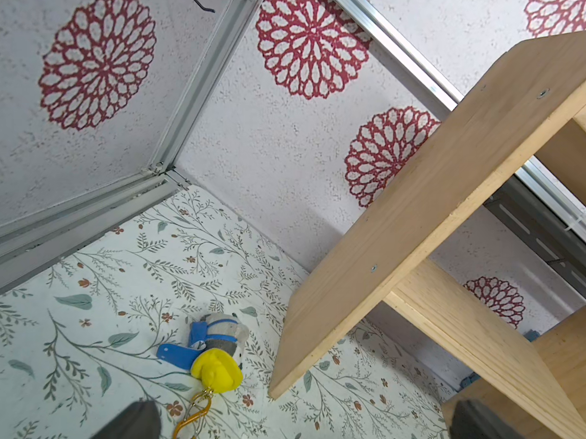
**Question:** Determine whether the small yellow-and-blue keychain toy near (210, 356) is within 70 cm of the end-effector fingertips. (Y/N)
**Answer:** Y

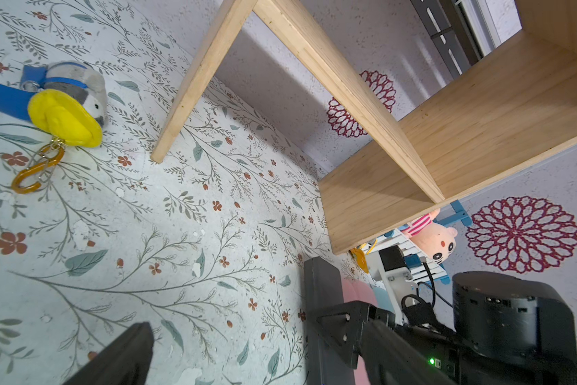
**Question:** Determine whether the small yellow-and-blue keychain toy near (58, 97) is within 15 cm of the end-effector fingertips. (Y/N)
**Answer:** N

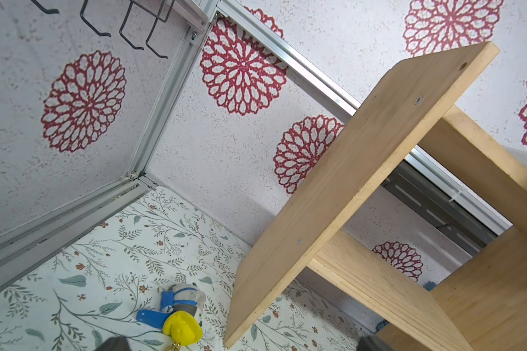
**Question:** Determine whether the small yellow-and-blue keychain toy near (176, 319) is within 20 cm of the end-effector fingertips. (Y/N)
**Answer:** N

